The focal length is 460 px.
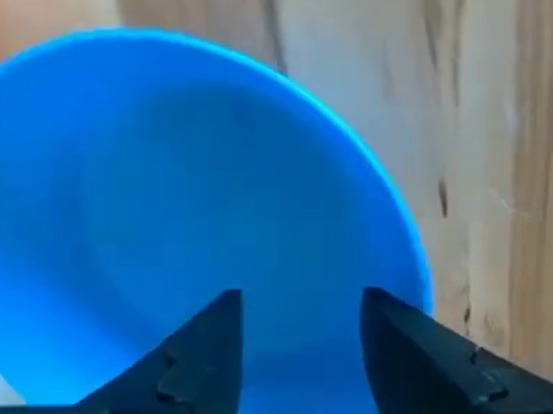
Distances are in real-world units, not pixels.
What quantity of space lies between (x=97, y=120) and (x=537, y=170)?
11.4 centimetres

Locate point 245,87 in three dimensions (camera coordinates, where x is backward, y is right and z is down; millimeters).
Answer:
(-116, -8, -29)

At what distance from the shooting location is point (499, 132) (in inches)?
4.68

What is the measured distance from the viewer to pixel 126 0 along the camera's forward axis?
0.13 metres

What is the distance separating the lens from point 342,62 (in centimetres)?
12.1

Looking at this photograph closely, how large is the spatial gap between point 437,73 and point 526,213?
0.146 feet

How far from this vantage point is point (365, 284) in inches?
4.99

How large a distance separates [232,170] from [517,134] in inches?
2.89

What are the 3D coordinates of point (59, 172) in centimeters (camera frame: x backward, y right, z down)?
(-12.8, -6.1, -1.0)

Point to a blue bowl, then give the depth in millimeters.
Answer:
[153,211], 141 millimeters

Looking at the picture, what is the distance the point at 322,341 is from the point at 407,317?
2.16 inches

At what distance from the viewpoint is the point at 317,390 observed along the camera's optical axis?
128mm

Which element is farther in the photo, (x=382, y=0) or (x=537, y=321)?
(x=537, y=321)

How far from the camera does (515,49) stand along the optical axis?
111 millimetres

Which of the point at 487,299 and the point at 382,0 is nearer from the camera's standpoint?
the point at 382,0

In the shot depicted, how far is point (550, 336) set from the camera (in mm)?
137

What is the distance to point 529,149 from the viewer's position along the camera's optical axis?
11.9cm
